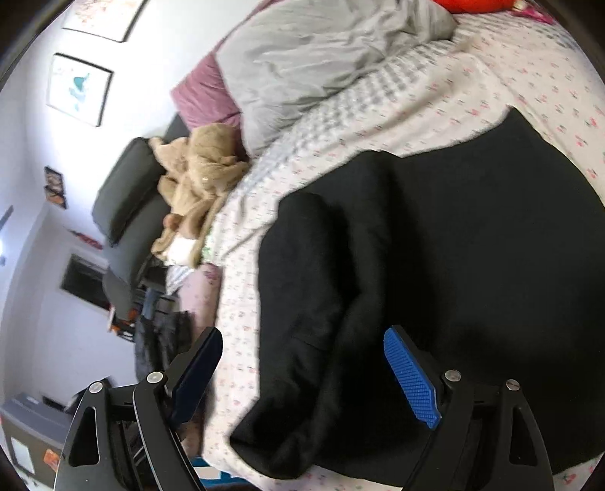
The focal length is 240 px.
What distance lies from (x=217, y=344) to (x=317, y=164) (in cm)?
38.5

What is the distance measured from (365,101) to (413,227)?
1.069 ft

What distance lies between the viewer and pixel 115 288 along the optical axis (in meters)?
1.011

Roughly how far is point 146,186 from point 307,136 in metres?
1.003

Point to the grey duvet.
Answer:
(322, 59)

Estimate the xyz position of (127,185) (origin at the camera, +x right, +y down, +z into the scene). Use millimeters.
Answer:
(-939, -345, 990)

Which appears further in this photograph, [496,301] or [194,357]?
[496,301]

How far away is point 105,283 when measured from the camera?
101.8 cm

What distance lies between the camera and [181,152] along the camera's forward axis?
2.968ft

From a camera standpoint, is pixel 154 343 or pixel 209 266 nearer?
pixel 154 343

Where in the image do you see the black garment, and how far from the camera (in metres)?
(436, 264), 0.184 metres

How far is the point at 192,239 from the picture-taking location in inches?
29.28

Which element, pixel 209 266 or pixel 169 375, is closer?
pixel 169 375

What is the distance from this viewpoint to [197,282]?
1.871ft

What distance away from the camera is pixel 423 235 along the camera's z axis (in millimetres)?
203

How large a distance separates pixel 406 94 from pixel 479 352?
373 mm

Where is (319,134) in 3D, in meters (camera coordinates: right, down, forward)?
(0.035, -0.232, 0.455)

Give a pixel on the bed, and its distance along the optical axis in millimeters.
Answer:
(246, 302), 420 millimeters

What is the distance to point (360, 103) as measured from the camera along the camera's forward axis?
0.402 m

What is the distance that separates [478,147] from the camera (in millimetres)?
185
